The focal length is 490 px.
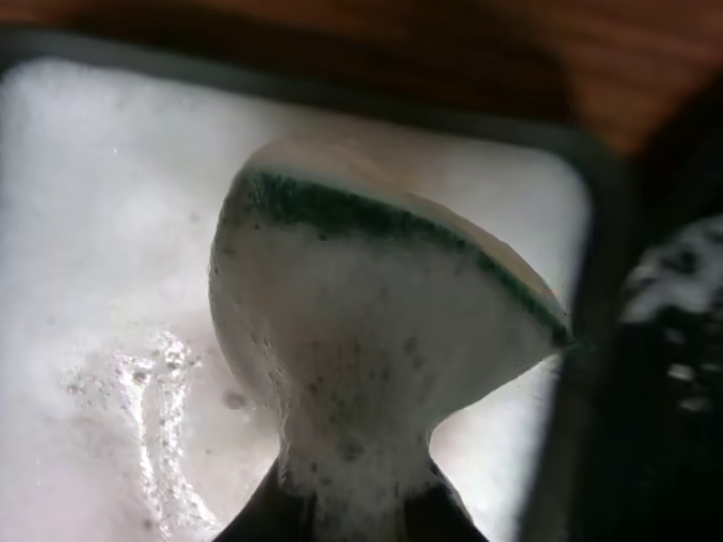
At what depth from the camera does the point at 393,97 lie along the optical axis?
0.151 metres

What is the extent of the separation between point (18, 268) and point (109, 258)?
29mm

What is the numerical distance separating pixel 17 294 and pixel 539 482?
0.182 meters

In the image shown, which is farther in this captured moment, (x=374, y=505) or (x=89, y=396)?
(x=89, y=396)

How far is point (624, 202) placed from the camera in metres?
0.156

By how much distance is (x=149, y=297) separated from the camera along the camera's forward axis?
154 mm

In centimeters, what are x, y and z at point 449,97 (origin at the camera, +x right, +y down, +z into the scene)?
(2.8, -5.5, 15.5)

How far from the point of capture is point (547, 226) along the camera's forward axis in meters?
0.154

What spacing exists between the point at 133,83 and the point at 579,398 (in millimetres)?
171

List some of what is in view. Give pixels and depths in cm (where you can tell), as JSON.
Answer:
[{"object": "sponge dish", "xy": [65, 301], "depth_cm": 15.3}, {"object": "foamy sponge", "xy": [372, 325]}]

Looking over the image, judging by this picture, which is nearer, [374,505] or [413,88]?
[374,505]

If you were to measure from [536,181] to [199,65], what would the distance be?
0.108m

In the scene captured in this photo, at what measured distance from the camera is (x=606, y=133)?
0.157m

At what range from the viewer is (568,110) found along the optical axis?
156 millimetres

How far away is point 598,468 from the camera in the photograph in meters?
0.165

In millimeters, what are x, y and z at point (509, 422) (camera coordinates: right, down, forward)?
(49, 50, 162)

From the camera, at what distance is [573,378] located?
16.1 cm
